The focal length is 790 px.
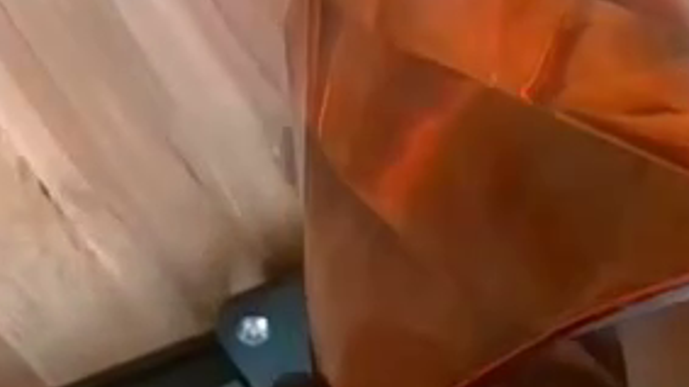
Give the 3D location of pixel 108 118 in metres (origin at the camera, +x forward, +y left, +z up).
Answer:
(0.204, 0.062, 0.020)

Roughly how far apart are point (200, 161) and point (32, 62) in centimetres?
5.1

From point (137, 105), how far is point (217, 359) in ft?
0.27

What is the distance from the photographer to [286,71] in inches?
8.09

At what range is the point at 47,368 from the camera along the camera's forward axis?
249 millimetres

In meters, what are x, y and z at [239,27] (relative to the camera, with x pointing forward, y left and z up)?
(0.197, 0.026, 0.040)

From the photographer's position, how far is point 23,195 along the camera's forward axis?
0.21 meters

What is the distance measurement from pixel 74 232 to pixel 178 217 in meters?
0.03

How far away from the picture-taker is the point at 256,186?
0.22m

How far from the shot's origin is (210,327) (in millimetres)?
249

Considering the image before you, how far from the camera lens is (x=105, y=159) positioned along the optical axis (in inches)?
8.29

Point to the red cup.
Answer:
(561, 200)

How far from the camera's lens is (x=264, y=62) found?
0.20 meters

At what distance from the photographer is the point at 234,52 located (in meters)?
0.20

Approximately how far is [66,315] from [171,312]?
3.3cm
